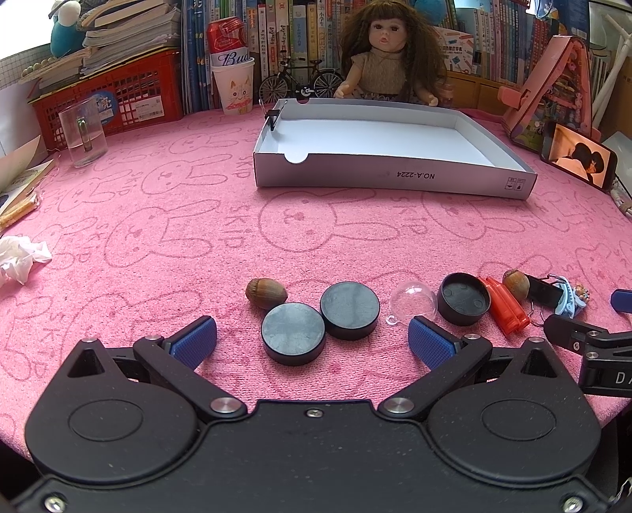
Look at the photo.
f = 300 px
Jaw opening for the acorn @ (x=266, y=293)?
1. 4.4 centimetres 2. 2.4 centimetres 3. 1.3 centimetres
2.
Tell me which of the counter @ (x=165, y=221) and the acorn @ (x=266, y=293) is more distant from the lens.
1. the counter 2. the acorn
1.
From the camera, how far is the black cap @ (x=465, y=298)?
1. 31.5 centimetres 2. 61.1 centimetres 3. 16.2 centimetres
3.
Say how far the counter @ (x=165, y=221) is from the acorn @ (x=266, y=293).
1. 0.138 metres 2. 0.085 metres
1.
